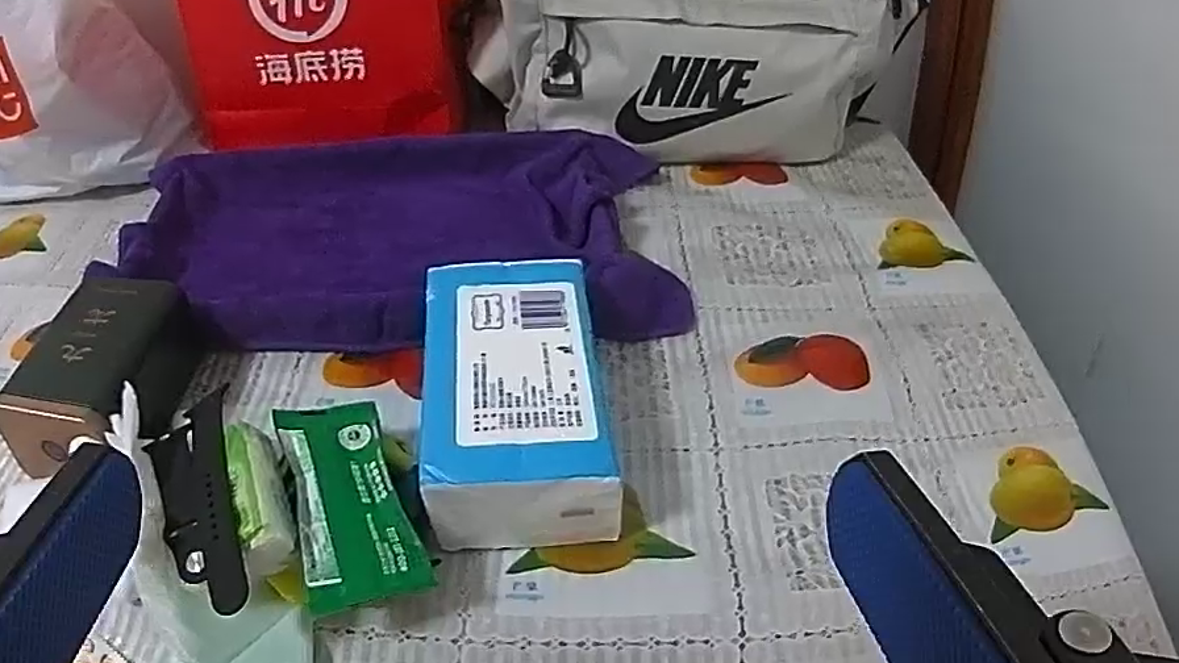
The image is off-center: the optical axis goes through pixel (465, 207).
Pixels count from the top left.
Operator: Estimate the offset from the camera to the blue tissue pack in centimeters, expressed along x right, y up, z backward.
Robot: (1.6, -8.4, -37.6)
